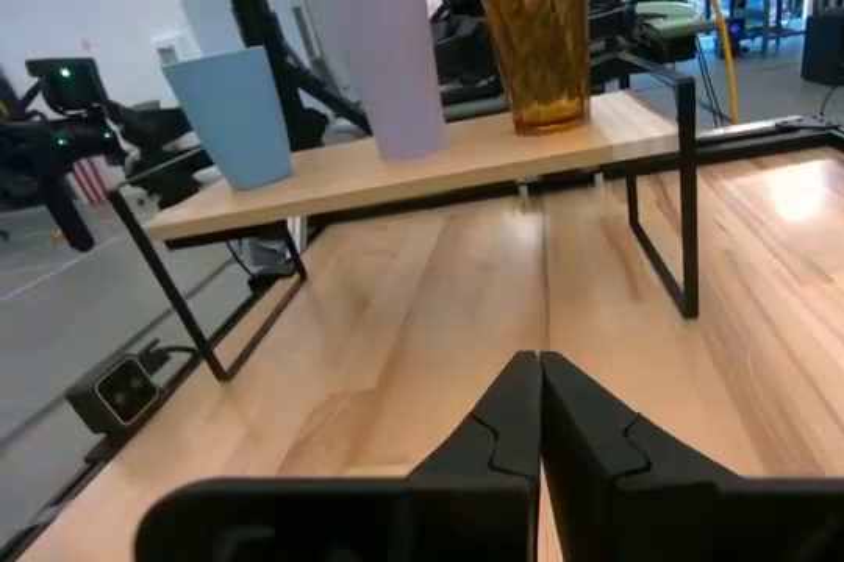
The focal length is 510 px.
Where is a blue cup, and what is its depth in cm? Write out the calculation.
Pixel: (224, 83)
Endpoints: (213, 56), (248, 187)
Size in the image = √((248 − 213)² + (187 − 56)²) = 136 px
Physical size ≈ 9.7 cm
Depth = focal length × physical size / size in the image = 510 × 9.7 / 136 = 36.4 cm
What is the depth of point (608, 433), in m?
0.07
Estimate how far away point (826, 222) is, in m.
0.49
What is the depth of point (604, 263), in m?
0.50
